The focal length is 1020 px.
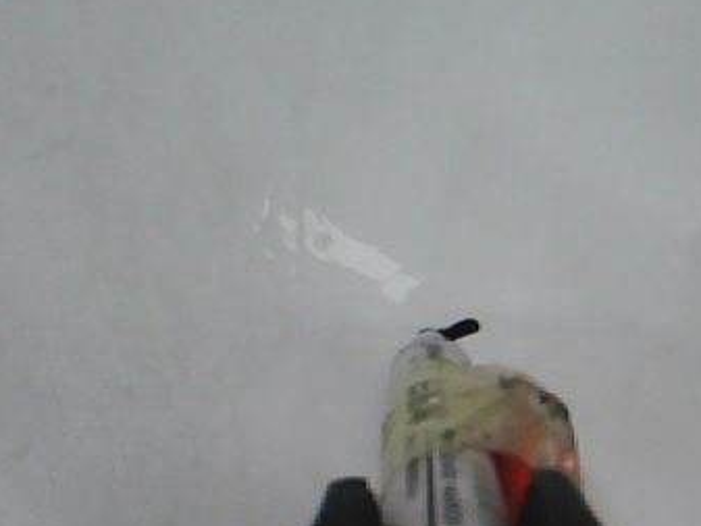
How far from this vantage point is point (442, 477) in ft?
0.361

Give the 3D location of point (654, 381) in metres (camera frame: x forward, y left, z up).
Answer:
(0.177, -0.054, -0.021)

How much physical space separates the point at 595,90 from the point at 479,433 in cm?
8.9

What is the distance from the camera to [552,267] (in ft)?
0.625

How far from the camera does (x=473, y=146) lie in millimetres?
202

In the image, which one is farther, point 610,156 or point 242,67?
point 242,67

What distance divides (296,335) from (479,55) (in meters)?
0.071

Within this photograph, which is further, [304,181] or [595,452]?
[304,181]

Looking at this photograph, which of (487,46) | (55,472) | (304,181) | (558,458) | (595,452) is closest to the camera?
(558,458)

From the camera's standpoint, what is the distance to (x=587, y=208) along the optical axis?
18.8 centimetres

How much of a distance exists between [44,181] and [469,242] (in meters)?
0.121

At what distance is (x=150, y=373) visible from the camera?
0.242 m

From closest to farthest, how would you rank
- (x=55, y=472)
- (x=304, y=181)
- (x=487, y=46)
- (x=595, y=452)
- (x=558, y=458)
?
(x=558, y=458)
(x=595, y=452)
(x=487, y=46)
(x=304, y=181)
(x=55, y=472)

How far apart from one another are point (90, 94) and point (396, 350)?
0.109 meters

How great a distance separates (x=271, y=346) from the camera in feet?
0.736

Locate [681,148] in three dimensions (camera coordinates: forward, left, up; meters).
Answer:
(0.179, -0.059, 0.021)

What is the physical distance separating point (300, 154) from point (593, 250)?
0.235 ft

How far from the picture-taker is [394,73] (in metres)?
0.214

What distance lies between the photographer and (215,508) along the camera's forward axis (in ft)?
0.748

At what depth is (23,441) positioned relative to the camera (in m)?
0.262

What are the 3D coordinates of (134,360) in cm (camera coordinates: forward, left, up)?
(24.5, 5.0, -2.3)

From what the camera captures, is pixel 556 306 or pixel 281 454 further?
pixel 281 454

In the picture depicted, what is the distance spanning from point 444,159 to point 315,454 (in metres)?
0.068
